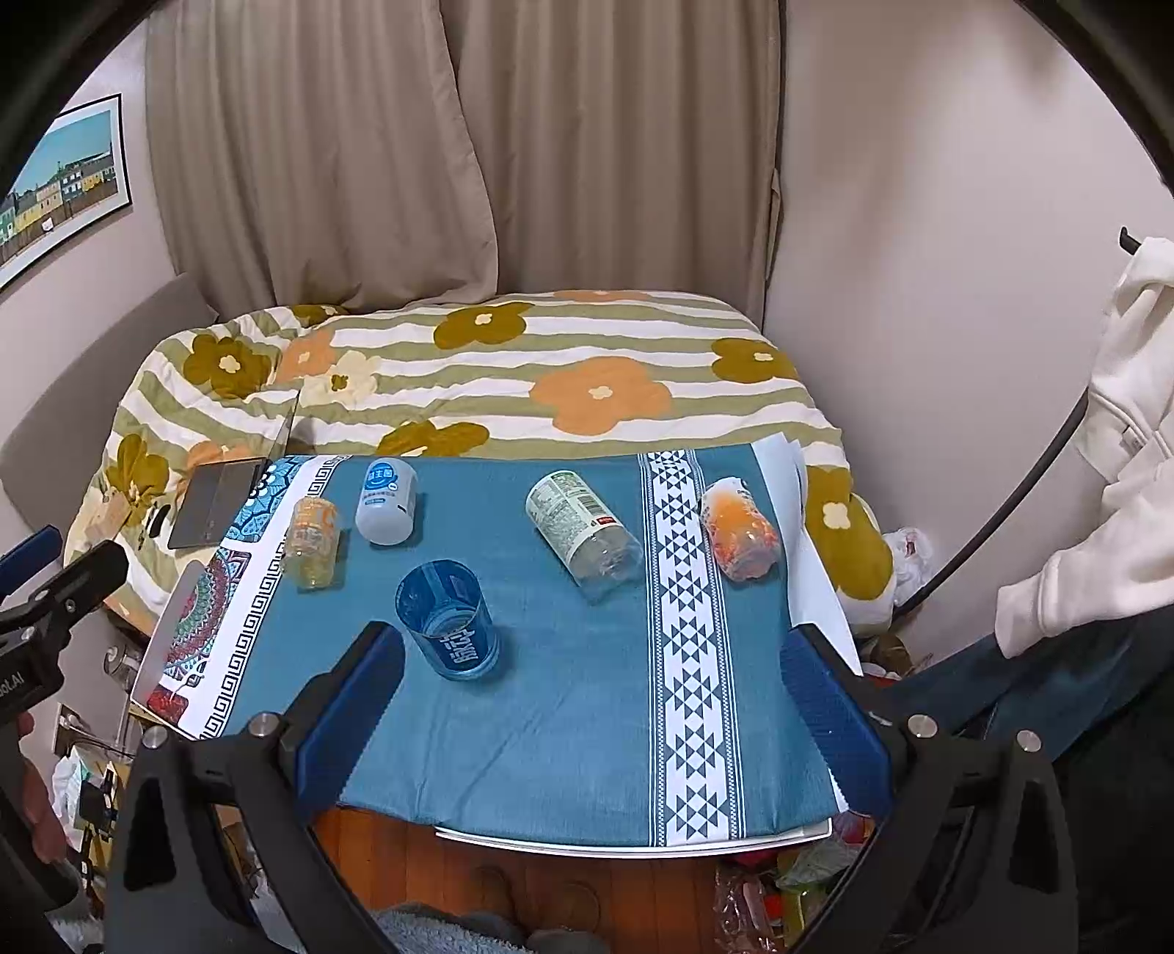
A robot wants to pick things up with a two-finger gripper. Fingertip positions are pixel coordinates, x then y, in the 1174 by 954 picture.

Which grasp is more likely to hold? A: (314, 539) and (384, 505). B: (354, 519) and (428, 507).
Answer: B

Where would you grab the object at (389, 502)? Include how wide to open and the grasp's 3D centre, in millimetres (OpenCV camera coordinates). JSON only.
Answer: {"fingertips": [[354, 525], [425, 488]], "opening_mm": 86, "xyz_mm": [-206, 7, 439]}

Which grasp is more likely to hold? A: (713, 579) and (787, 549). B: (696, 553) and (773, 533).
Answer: B

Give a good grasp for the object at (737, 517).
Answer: [[682, 525], [756, 500]]

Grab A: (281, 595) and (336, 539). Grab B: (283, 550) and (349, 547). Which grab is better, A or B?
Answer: B

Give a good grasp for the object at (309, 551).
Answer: [[278, 572], [342, 558]]

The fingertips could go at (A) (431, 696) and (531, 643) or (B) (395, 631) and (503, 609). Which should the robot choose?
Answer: B

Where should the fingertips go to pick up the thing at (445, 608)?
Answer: [[398, 642], [496, 590]]

